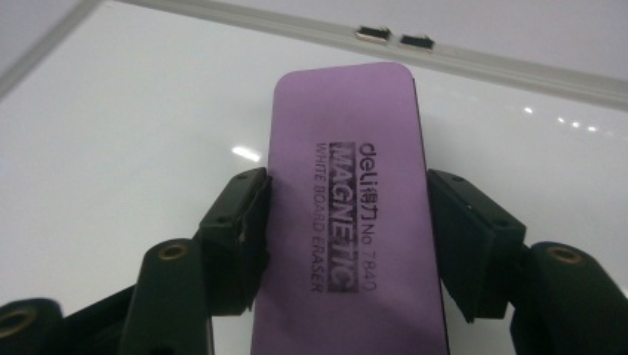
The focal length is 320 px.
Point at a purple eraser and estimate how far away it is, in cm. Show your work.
Position in the image: (350, 301)
Opposite edges: (271, 209), (428, 209)
Size in pixels = 428 - 271 = 157 px
Actual size ≈ 4.2 cm
Distance = focal length × actual size / size in pixels = 320 × 4.2 / 157 = 8.6 cm
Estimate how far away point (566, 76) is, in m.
0.159
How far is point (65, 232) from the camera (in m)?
0.159
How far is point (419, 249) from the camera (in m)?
0.081
